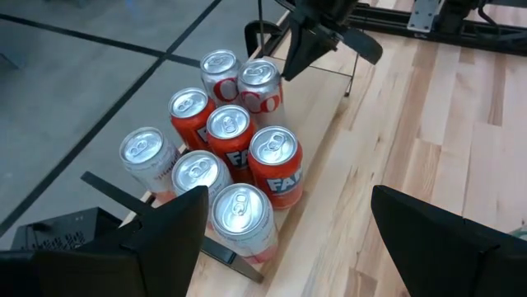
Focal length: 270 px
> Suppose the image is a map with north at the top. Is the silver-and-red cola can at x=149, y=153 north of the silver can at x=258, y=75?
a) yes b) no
b
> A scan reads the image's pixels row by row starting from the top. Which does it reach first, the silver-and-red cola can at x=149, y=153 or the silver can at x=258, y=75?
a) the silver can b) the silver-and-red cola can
a
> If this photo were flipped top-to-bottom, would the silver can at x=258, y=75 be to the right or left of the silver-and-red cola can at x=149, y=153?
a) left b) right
b
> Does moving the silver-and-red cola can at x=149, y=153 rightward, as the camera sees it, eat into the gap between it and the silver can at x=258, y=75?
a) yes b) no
a
